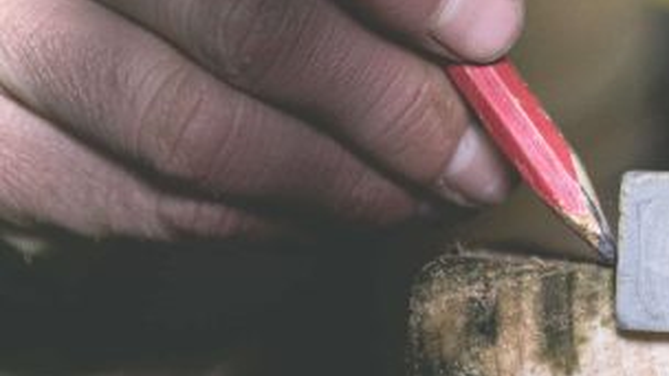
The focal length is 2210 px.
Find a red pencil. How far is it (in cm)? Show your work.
Pixel: (535, 148)
Edges: (472, 64), (615, 258)
Apparent size = √((615 − 472)² + (258 − 64)²) = 241 px
Physical size ≈ 3.3 cm
Depth = focal length × physical size ÷ apparent size = 2210 × 3.3 ÷ 241 = 30.3 cm
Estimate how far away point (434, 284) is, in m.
0.300
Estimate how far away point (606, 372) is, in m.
0.290
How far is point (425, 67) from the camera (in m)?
0.309
